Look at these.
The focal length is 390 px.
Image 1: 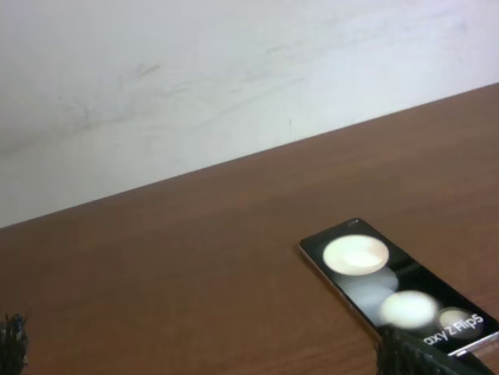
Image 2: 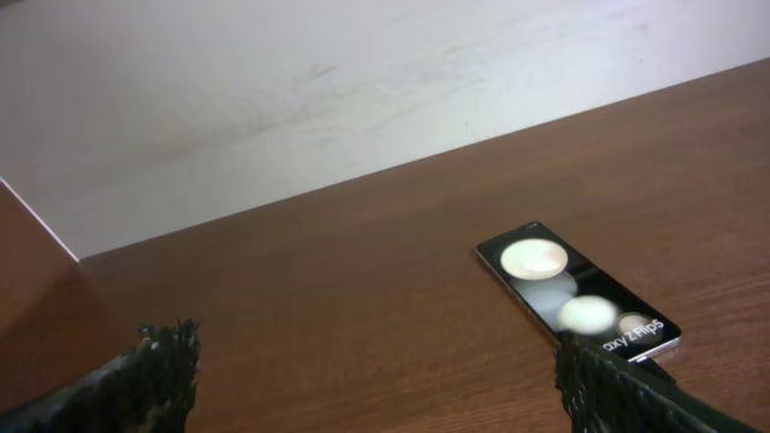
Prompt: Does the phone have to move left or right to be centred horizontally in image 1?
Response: left

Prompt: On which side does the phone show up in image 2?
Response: right

